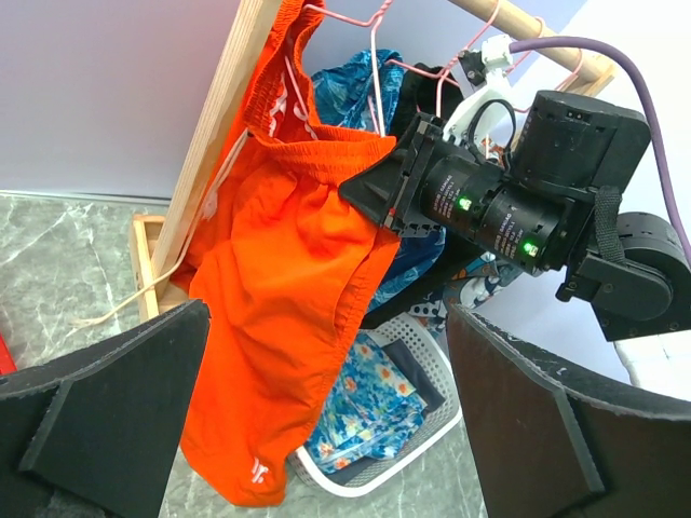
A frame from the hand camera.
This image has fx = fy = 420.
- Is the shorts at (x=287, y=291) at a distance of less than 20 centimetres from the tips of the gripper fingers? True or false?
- False
